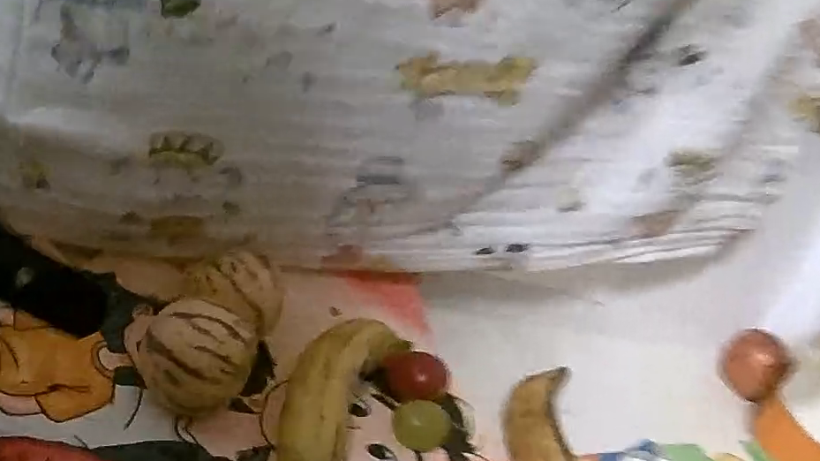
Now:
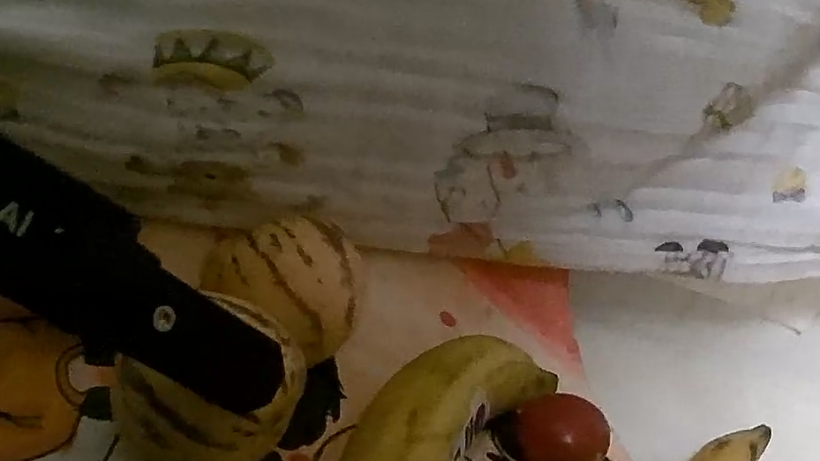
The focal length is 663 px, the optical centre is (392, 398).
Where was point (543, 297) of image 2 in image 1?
[399, 291]
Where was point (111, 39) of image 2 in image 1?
[119, 135]
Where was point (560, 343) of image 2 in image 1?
[413, 319]
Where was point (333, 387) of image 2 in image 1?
[267, 358]
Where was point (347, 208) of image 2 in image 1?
[267, 241]
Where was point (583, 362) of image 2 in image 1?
[430, 331]
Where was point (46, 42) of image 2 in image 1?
[73, 136]
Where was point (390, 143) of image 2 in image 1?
[296, 198]
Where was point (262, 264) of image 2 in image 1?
[226, 280]
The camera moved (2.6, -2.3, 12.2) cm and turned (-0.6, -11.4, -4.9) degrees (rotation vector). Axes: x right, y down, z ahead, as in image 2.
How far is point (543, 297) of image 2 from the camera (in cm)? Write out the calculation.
Match in image 1: (399, 291)
Lens distortion: small
With the camera's turn undone = (399, 291) rotated by (0.6, 11.4, 4.9) degrees = (543, 288)
Disparity in y = 288 - 297 = -9 px, too small to triangulate
Estimated depth ≈ 28.1 cm
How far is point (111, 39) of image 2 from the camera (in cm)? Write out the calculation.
Match in image 1: (119, 135)
Lens distortion: too large to triangulate
Estimated depth ≈ 16.8 cm
